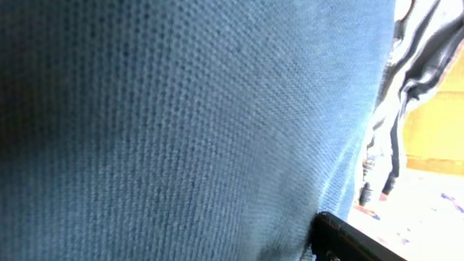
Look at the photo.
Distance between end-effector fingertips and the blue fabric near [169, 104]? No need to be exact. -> 5 centimeters.
